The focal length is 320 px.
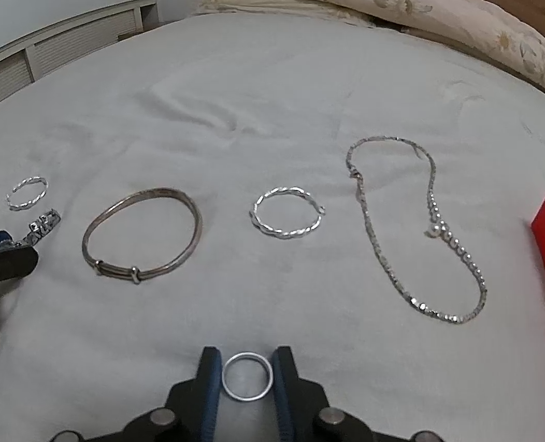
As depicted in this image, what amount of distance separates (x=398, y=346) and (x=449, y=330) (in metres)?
0.030

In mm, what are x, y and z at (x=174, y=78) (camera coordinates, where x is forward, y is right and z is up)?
(384, -126, 196)

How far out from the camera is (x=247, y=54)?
48.2cm

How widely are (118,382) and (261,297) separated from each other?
71 mm

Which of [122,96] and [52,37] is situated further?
[52,37]

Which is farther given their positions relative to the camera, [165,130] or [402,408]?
[165,130]

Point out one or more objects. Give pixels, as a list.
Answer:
- small silver ring [246,376]

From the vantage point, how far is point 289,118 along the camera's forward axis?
0.273 metres

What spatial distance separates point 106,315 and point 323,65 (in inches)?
17.24

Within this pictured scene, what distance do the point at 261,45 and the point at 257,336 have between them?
567 millimetres

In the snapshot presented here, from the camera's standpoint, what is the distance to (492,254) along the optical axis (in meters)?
0.162

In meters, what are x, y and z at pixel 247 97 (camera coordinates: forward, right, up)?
(0.313, -0.023, 0.129)

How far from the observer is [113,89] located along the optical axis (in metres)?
0.379

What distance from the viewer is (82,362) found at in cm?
10.7

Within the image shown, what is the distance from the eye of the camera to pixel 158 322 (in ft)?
0.409

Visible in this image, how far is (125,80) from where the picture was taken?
407mm

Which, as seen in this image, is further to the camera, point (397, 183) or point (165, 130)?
point (165, 130)

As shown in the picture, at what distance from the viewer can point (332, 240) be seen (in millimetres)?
163
